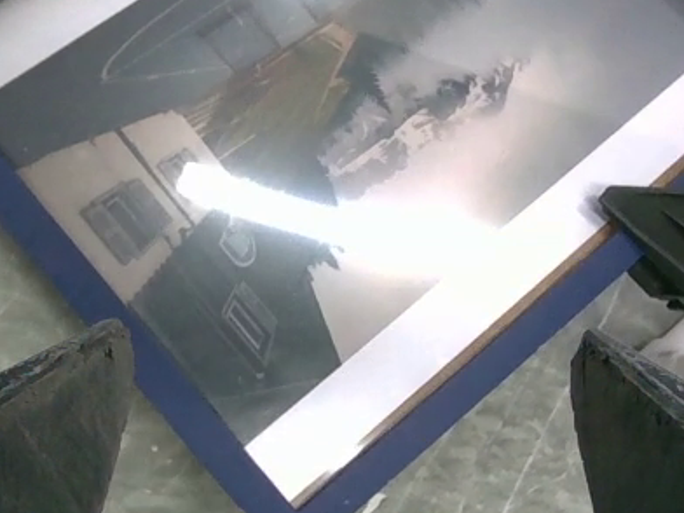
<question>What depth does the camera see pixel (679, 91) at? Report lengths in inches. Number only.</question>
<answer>17.6</answer>
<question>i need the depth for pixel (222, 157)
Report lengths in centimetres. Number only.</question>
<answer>42.1</answer>
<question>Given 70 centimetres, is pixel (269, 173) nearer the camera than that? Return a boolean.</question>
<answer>true</answer>
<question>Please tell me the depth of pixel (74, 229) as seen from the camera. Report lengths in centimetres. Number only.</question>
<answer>39.8</answer>
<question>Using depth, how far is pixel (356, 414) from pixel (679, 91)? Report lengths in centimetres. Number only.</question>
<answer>27.5</answer>
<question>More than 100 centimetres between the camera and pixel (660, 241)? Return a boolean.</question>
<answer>false</answer>
